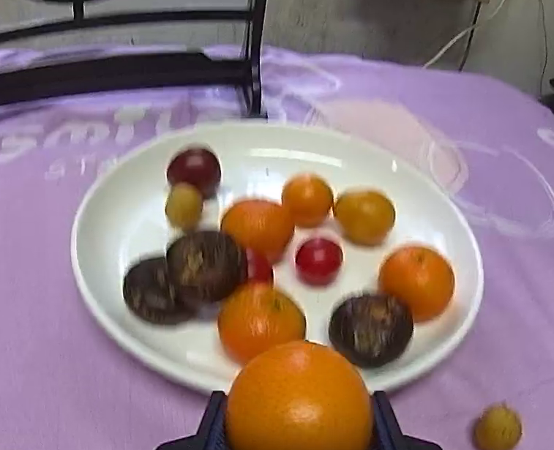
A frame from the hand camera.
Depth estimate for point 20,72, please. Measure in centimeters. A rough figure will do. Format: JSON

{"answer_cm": 39}

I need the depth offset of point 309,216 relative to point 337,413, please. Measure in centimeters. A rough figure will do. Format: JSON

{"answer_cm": 21}

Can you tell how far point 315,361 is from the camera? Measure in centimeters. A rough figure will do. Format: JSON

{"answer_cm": 10}

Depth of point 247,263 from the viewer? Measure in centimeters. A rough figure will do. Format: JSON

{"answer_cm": 24}

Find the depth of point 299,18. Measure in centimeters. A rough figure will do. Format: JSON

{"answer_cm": 102}

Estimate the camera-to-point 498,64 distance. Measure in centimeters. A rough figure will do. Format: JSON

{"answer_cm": 113}

